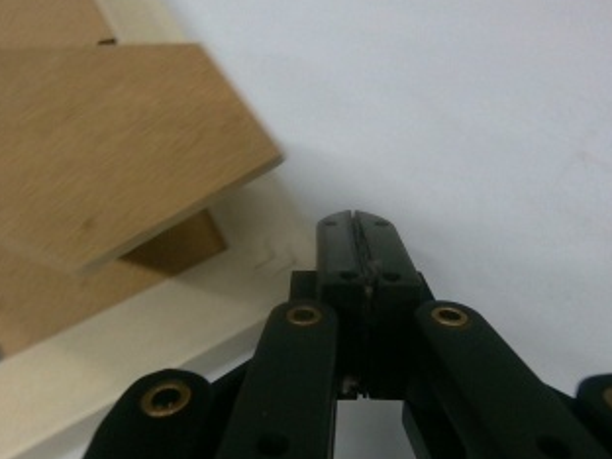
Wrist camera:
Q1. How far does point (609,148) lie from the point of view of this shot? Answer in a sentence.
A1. Looking through the camera, point (609,148) is about 16.2cm away.

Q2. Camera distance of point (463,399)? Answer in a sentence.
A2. From the viewpoint of this photo, point (463,399) is 5.5cm away.

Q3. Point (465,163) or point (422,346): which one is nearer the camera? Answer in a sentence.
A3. Of the two, point (465,163) and point (422,346), the one nearest the camera is point (422,346).

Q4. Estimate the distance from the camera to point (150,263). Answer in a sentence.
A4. Point (150,263) is at a depth of 13.0cm.

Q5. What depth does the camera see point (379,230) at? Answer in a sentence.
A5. The depth at point (379,230) is 9.8cm.

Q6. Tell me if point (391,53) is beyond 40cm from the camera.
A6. no

